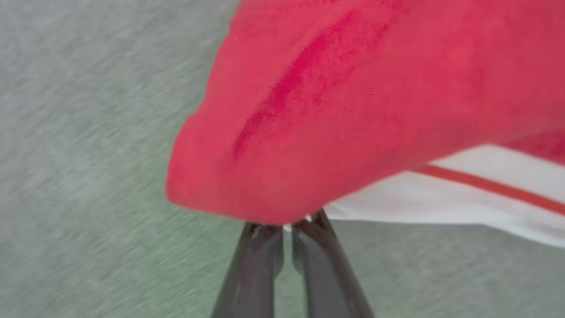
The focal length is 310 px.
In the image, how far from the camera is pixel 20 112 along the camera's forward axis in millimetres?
110

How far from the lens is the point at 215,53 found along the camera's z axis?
9.6 centimetres

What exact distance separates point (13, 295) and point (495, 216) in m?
0.172

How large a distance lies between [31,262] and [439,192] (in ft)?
0.470

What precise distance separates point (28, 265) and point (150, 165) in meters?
0.064

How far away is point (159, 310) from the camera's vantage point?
0.113 meters

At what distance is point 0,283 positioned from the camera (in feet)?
0.398

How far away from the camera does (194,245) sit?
0.108m

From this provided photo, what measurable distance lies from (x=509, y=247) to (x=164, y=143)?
0.114 m

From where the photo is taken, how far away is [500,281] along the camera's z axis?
3.98 inches

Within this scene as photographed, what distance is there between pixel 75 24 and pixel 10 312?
0.112 metres

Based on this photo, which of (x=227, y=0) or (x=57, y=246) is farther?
(x=57, y=246)

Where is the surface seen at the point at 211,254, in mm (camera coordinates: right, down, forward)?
(-23, 32, 108)

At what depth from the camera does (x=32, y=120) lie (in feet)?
0.358

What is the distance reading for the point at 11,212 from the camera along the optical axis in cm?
11.6

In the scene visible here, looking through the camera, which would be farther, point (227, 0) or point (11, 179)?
point (11, 179)

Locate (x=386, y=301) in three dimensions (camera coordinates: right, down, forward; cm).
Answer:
(3.4, 4.7, 10.6)

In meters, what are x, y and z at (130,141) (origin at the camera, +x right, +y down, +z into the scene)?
(-0.050, -0.006, 0.105)

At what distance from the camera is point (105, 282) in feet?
0.374

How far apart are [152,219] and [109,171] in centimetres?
2.2
